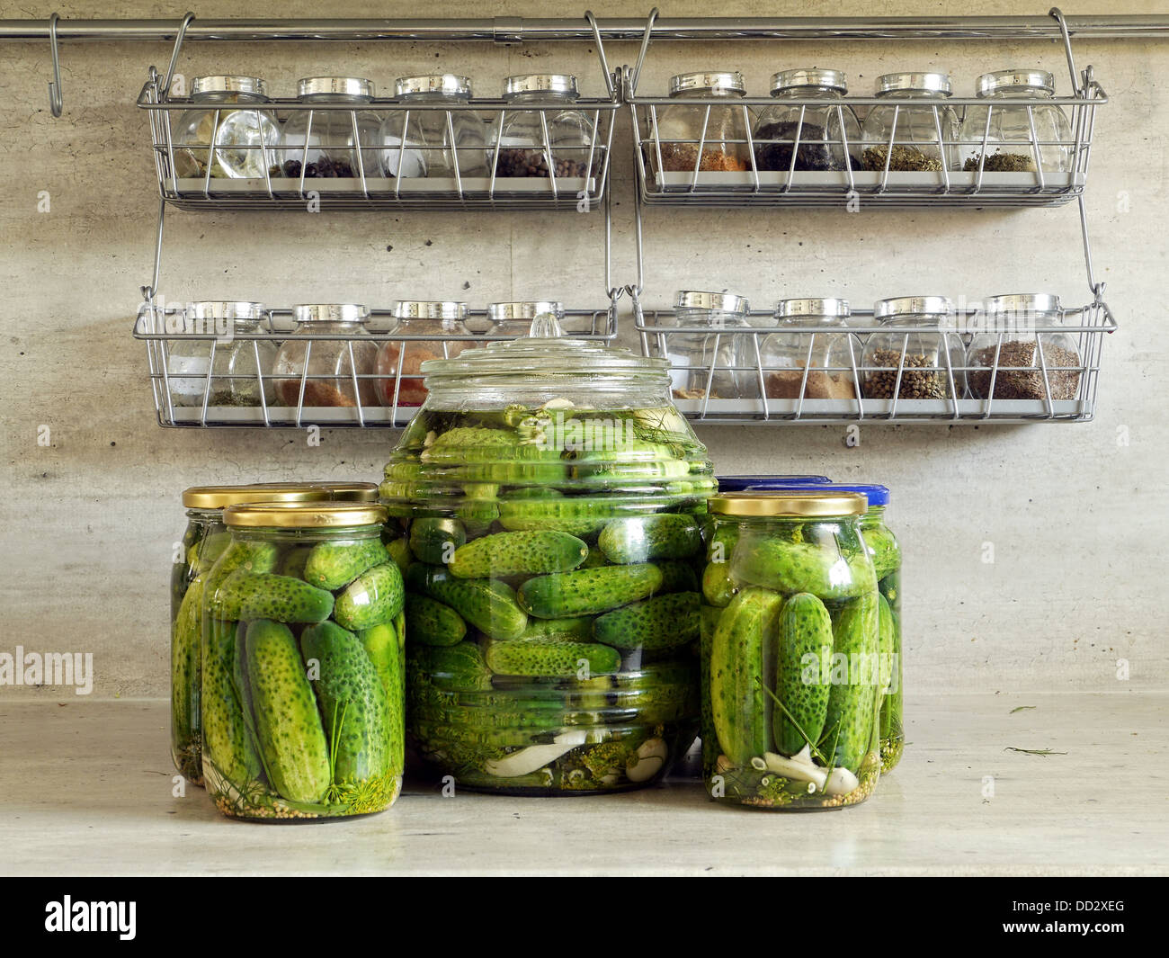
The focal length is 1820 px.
Question: Set the gripper width for the large glass jar at x=549, y=565: how wide is it? Measure in inches. Tell me briefly.
Answer: Somewhere near 6.1 inches.

Question: Give me a length estimate for the large glass jar at x=549, y=565. Measure in inches. Answer in a sentence.
Answer: It's about 9.9 inches long.

Question: How big is the gold metal lid at x=304, y=514 along its longest side? Measure in inches. Answer in a sentence.
Answer: I'd say 3.2 inches.

Question: How long is the silver jar lid at x=1015, y=81? Measure in inches. Tell me briefly.
Answer: Somewhere around 2.0 inches.

Question: Now find how far the gold metal lid at x=304, y=514 is from the metal hook at x=57, y=69. Measure in inches. Tell me briefly.
Answer: Roughly 18.4 inches in a straight line.

